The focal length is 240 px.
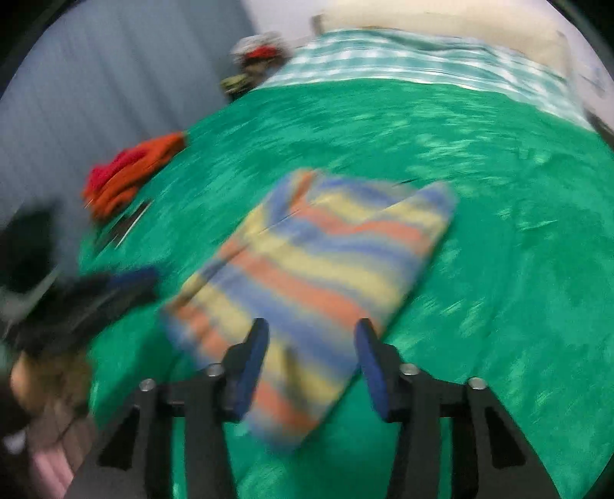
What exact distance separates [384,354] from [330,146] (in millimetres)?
353

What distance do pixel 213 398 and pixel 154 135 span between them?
1972 mm

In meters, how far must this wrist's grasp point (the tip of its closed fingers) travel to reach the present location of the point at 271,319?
0.052

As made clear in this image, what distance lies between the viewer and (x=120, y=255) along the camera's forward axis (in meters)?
0.383

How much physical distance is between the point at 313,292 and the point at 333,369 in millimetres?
58

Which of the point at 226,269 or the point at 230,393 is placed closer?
the point at 230,393

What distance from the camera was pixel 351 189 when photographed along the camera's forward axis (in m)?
0.241

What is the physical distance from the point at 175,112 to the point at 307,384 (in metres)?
1.984

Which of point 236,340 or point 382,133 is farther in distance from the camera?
point 382,133

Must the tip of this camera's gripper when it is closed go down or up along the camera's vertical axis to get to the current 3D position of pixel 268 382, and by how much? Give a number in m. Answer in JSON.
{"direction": "down", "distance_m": 0.045}

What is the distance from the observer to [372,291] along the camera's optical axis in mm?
160

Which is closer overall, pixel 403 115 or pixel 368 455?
pixel 368 455

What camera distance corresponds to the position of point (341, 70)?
901 mm

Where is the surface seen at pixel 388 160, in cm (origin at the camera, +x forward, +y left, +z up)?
(28.9, -10.8, 14.0)

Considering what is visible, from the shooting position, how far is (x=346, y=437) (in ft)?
0.408

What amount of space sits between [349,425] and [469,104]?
67.4cm

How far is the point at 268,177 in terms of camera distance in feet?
1.145

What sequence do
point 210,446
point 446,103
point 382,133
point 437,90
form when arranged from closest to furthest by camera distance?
point 210,446
point 382,133
point 446,103
point 437,90

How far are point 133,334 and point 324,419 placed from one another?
0.867 feet

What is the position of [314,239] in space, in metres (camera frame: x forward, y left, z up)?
(0.209, -0.004, 0.020)

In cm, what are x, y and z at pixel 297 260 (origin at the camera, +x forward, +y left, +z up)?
(19.8, 1.0, 0.1)

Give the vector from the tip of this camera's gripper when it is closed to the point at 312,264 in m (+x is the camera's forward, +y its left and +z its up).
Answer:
(0.061, -0.001, 0.035)

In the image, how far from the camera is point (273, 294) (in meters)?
0.184

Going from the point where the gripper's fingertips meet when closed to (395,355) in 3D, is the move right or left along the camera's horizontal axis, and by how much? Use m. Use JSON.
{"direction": "right", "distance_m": 0.034}

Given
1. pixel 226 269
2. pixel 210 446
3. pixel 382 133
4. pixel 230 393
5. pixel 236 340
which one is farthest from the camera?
pixel 382 133

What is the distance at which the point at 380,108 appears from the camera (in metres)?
0.437

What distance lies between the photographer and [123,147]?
1.174 metres
